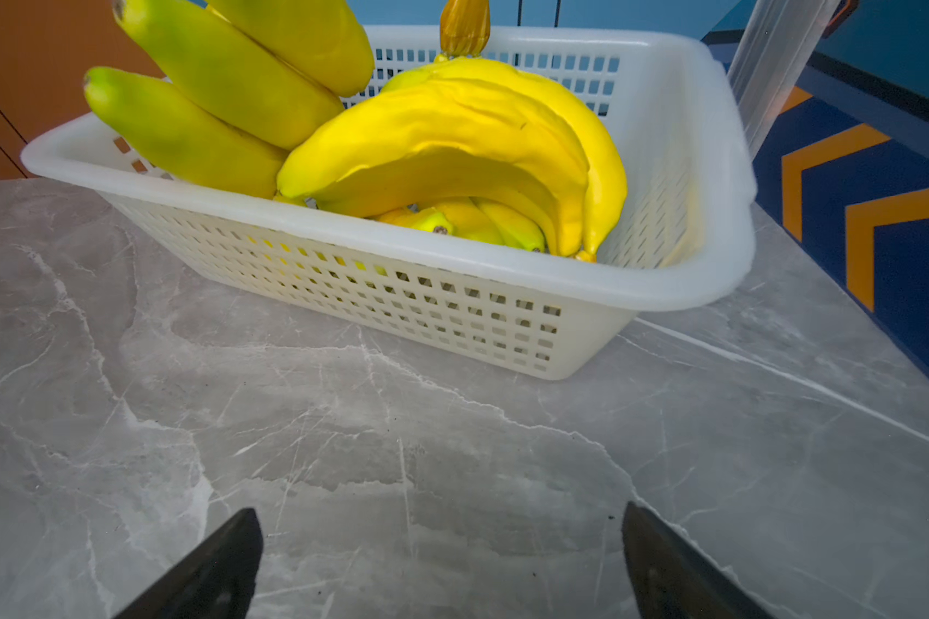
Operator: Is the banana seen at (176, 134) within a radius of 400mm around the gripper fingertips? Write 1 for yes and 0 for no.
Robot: 1
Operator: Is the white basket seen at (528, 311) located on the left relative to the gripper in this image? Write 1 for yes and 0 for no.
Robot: 0
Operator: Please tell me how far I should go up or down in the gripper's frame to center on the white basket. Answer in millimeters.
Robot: 24mm up
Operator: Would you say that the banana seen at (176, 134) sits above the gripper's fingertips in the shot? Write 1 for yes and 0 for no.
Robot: 1
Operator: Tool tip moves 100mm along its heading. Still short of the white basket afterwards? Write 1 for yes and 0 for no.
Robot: 0
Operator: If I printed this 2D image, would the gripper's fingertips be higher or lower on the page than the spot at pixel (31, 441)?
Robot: lower
